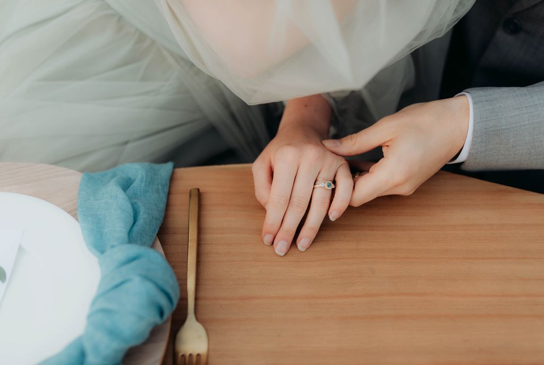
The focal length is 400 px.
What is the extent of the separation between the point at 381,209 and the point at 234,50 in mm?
278

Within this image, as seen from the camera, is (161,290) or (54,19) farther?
(54,19)

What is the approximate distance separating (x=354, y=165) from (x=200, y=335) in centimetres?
31

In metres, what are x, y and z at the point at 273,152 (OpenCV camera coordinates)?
(0.00, -0.04, 0.54)

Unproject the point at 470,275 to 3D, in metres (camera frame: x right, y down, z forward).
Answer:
(0.22, 0.10, 0.44)

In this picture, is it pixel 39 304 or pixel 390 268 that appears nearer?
pixel 39 304

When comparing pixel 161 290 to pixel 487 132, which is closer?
pixel 161 290

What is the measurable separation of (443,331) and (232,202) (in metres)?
0.28

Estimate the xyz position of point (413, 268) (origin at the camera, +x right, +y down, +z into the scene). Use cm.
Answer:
(16, 10, 45)

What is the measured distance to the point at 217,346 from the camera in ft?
1.27

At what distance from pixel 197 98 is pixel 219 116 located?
0.06m

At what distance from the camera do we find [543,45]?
2.17ft

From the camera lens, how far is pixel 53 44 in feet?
2.09

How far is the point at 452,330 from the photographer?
1.31 ft

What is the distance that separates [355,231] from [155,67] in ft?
1.58

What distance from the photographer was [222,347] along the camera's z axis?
387mm

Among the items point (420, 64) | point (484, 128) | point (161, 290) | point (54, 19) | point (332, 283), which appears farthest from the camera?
point (420, 64)

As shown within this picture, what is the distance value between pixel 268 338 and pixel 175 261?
0.46 feet

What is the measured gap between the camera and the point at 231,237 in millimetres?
483

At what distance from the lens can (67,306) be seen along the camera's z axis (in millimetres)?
368

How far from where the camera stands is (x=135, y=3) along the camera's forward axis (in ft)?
2.13

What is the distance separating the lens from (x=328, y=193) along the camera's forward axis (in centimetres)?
50

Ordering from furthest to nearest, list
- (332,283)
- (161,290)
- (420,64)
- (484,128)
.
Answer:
(420,64) → (484,128) → (332,283) → (161,290)
